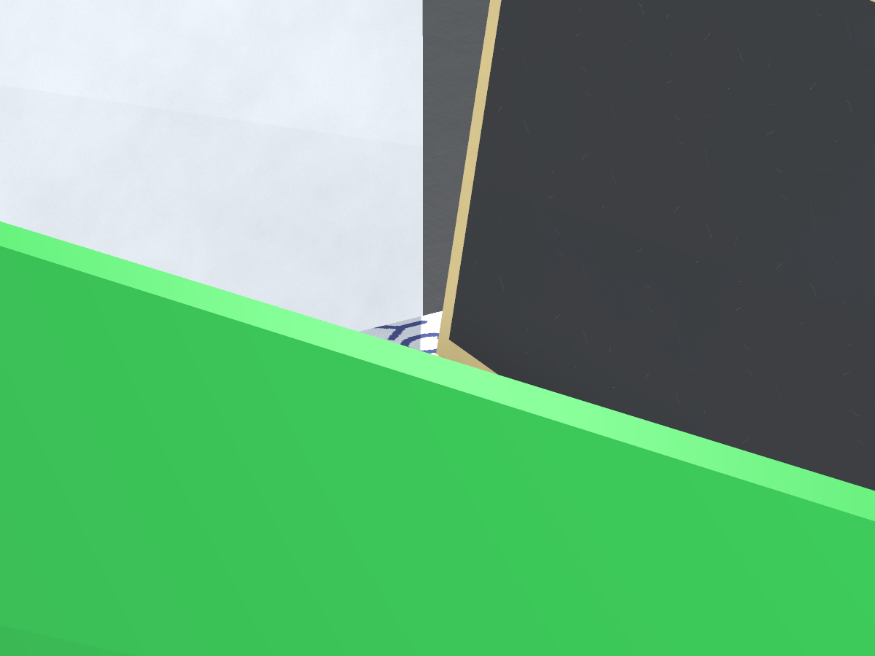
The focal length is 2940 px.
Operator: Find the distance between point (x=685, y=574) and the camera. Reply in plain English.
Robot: In this image, the depth of point (x=685, y=574) is roughly 63.3 centimeters.
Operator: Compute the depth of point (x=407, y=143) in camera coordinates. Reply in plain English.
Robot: Point (x=407, y=143) appears at a camera distance of 128.8 centimeters.
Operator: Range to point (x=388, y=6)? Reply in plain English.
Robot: Point (x=388, y=6) is at a depth of 125.8 centimeters.
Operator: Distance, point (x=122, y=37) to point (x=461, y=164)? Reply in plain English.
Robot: The distance separating point (x=122, y=37) and point (x=461, y=164) is roughly 302.4 centimeters.
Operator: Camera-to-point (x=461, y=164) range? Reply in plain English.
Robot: From the viewpoint of this photo, point (x=461, y=164) is 420.8 centimeters away.
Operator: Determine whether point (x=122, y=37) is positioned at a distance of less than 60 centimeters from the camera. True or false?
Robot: False
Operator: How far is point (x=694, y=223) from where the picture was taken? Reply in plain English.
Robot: The z-distance from the camera to point (x=694, y=223) is 104.2 centimeters.
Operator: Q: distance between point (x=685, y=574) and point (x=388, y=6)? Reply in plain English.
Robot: The distance of point (x=685, y=574) from point (x=388, y=6) is about 65.8 centimeters.
